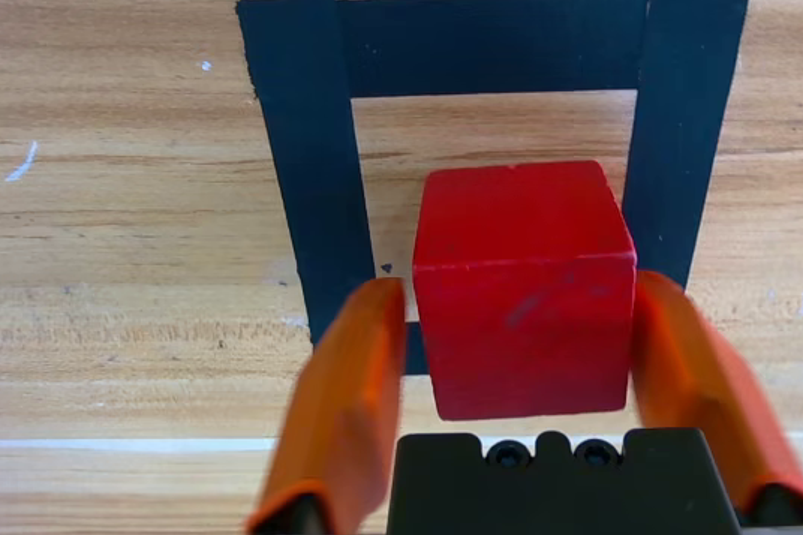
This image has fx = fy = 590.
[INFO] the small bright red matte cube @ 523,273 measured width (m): 0.039
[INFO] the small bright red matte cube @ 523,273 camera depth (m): 0.103
